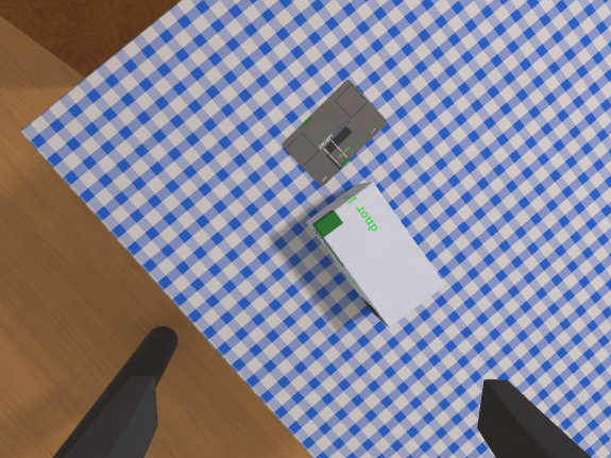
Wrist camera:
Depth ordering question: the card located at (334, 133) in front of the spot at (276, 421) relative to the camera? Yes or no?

yes

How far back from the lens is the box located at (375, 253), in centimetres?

33.9 centimeters

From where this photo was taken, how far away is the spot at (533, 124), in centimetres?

40.5 centimeters

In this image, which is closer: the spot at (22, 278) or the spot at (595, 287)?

the spot at (595, 287)

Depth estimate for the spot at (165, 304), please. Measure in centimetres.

117.7 centimeters

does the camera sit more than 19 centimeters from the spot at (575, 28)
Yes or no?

yes

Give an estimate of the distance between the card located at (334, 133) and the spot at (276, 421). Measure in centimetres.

109.1 centimeters

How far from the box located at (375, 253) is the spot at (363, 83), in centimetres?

15.9 centimeters

